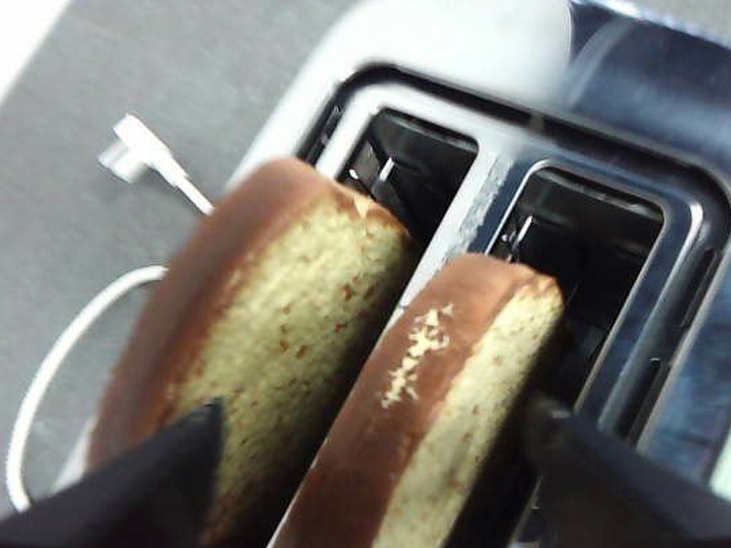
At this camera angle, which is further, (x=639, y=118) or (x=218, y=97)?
(x=218, y=97)

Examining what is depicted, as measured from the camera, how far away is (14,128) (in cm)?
51.3

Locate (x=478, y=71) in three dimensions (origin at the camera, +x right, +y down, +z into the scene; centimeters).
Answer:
(3.4, -6.1, 18.9)

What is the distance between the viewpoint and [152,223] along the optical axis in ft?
1.463

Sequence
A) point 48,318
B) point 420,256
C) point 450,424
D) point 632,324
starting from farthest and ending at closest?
point 48,318
point 420,256
point 632,324
point 450,424

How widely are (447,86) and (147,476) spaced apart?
0.146m

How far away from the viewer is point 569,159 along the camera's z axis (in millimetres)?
175

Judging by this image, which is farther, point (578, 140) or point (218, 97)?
point (218, 97)

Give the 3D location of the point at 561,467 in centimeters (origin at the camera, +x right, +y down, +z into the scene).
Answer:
(3.5, 3.4, 10.8)

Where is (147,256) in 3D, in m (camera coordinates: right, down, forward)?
(-0.153, -0.012, 0.439)

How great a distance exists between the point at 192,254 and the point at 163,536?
0.218 feet

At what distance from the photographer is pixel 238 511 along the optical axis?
6.64 inches

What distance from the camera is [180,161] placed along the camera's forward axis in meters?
0.452

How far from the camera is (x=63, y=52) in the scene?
52.1 centimetres

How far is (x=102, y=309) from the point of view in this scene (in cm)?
43.7

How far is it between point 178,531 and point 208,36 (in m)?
0.448

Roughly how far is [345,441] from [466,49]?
129 millimetres

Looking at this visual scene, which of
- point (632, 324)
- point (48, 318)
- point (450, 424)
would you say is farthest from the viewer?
point (48, 318)

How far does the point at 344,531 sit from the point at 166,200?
1.230 feet

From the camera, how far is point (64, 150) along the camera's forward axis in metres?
0.490

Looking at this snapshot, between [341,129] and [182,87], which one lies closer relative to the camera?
[341,129]

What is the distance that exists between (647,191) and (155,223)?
35.9 centimetres

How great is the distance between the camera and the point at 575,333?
0.566 feet
